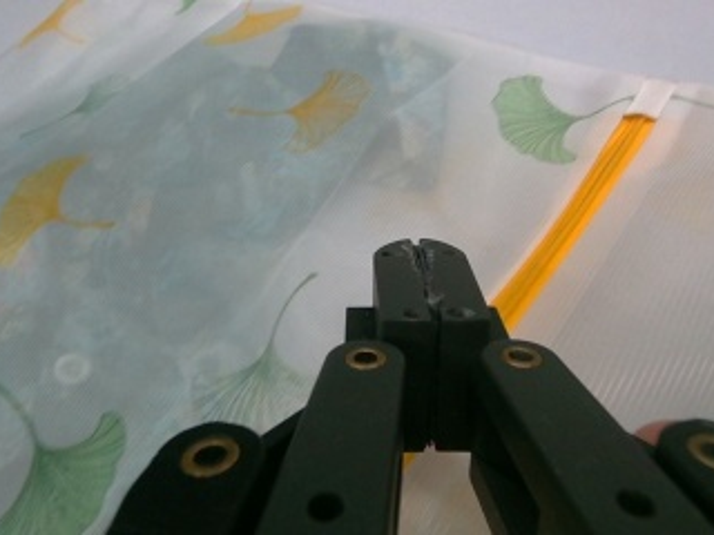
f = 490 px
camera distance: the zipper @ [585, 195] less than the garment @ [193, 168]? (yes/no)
Yes.
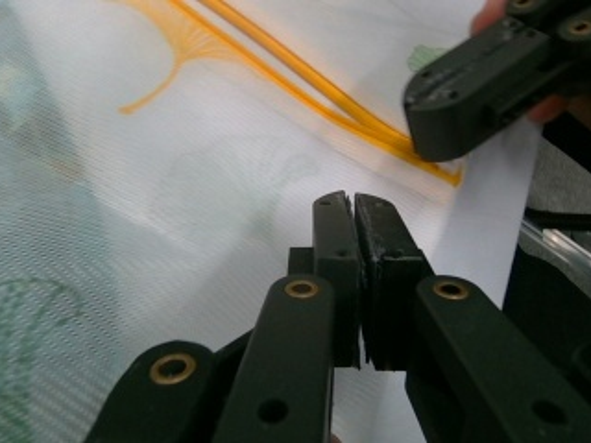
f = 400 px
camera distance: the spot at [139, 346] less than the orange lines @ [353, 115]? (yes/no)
Yes.
